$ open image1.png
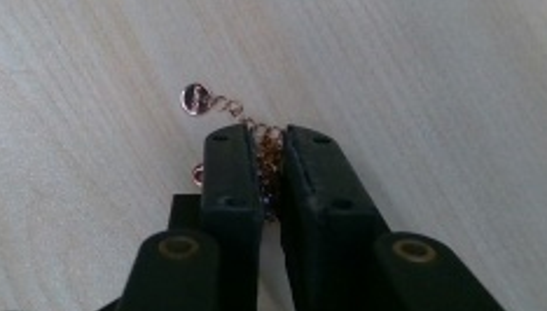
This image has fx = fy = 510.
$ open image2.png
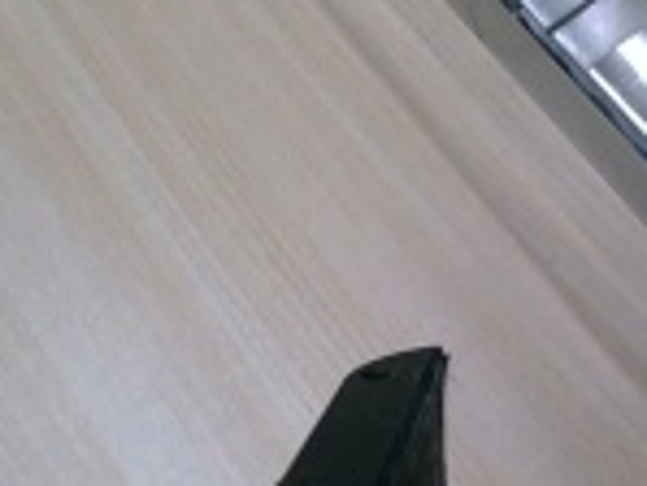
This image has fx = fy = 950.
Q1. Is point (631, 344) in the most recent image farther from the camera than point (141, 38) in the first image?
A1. Yes.

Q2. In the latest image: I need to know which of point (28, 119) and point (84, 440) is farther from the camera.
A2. point (28, 119)

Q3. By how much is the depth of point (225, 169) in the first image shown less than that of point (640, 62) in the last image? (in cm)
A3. 11.0

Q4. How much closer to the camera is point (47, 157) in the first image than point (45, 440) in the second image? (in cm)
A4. 9.6

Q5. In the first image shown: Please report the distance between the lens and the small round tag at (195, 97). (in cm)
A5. 11.4

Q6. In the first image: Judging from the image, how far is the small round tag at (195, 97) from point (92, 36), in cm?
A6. 2.8

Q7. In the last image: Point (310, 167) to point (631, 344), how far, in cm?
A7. 7.8

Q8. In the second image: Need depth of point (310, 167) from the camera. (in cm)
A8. 20.9

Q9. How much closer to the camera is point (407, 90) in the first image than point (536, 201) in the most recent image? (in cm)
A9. 7.0

